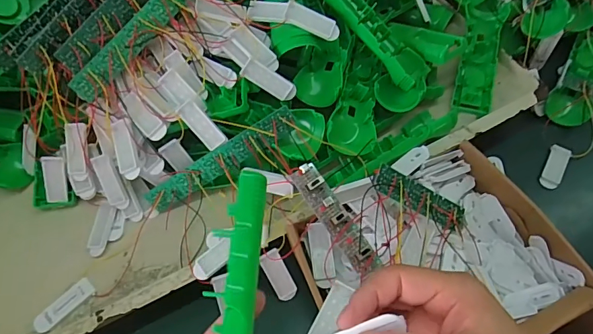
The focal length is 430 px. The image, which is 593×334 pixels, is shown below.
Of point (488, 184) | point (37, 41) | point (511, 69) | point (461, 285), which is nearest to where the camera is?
point (461, 285)

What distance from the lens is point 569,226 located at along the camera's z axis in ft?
1.497

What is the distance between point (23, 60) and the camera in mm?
371

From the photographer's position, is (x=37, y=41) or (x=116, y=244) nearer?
(x=37, y=41)

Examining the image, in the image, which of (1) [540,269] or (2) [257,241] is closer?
(2) [257,241]

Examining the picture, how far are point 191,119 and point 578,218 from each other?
41.2cm

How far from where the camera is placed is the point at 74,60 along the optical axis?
0.387 meters

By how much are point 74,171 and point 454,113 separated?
38.2 cm

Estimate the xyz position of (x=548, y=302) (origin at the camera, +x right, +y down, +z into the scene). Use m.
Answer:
(0.212, 0.113, 0.360)

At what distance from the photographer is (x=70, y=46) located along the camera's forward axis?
382 millimetres

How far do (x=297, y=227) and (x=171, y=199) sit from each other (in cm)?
13.3

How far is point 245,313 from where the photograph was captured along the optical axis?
0.761 ft

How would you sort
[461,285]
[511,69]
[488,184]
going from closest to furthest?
[461,285] < [488,184] < [511,69]

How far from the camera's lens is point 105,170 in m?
0.415

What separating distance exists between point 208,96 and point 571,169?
39.1cm

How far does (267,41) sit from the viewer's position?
42.5cm

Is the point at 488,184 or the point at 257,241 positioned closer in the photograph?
the point at 257,241

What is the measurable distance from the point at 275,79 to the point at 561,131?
333mm

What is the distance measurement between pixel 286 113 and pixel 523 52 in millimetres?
284

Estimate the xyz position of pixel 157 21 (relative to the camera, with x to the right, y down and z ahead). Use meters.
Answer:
(-0.130, -0.137, 0.401)

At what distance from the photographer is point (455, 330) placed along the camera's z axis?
8.77 inches

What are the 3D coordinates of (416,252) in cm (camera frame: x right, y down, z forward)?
(10.5, 7.5, 37.2)

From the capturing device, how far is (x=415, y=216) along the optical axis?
0.377 meters
